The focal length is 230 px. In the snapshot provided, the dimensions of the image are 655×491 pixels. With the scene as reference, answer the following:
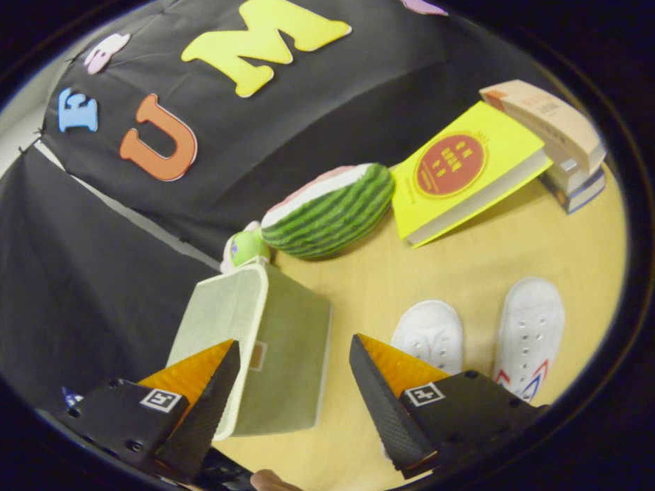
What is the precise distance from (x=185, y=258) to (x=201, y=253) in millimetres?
101

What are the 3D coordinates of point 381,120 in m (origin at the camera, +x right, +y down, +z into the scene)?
(0.145, -0.341, 0.456)

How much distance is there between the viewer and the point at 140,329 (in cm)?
69.8

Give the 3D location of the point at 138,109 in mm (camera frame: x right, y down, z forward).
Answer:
(-566, -518, 380)

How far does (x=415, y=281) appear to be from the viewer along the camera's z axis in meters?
0.326

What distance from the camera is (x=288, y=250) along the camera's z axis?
0.436 m

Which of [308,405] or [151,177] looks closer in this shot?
[308,405]

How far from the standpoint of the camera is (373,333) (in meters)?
0.312

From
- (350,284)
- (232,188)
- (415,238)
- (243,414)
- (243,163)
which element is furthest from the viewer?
(232,188)

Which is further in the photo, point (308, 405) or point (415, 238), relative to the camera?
point (415, 238)

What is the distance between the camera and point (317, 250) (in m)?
0.422

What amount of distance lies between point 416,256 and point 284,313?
0.230 meters

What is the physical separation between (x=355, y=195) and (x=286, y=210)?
12.6 cm

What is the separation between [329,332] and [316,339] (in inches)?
1.70

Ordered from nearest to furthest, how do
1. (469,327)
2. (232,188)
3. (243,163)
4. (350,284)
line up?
(469,327)
(350,284)
(243,163)
(232,188)

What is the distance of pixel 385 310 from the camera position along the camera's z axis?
1.074ft

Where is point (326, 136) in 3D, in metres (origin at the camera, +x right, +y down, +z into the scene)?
(0.007, -0.311, 0.503)

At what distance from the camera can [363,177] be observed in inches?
14.12

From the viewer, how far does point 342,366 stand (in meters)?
0.298

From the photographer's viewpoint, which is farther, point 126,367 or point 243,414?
point 126,367

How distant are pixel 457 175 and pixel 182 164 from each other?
74.5cm

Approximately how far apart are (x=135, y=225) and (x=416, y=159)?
42.46 inches

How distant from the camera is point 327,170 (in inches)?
23.10
